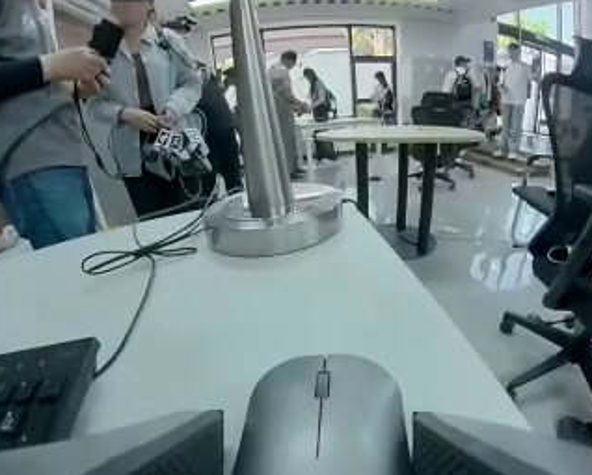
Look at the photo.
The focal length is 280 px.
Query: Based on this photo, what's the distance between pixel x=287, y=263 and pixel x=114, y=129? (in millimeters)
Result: Roughly 1219 mm
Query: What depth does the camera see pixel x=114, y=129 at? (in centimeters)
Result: Roughly 107.0 cm
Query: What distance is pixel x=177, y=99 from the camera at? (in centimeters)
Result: Roughly 111.5 cm
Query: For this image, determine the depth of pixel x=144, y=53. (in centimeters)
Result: Roughly 102.3 cm
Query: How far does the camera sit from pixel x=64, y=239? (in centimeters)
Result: Roughly 65.1 cm
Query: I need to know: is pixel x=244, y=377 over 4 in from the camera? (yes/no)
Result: Yes
